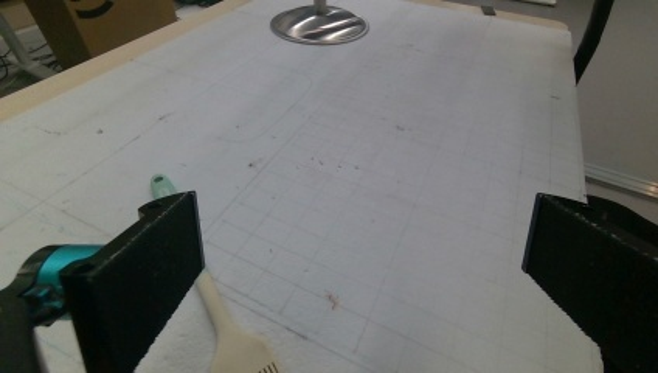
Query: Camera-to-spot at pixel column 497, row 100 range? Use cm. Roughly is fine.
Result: 37
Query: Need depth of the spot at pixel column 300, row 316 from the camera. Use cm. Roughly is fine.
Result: 20
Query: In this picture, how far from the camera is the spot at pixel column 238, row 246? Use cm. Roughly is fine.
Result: 23
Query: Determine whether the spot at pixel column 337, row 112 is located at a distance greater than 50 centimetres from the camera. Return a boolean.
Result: false
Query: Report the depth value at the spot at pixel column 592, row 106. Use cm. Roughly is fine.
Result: 153
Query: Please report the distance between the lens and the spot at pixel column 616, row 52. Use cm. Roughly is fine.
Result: 196
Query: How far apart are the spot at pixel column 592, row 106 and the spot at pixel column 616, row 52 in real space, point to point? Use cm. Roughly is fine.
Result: 76
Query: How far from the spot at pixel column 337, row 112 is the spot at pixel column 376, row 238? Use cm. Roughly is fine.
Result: 16
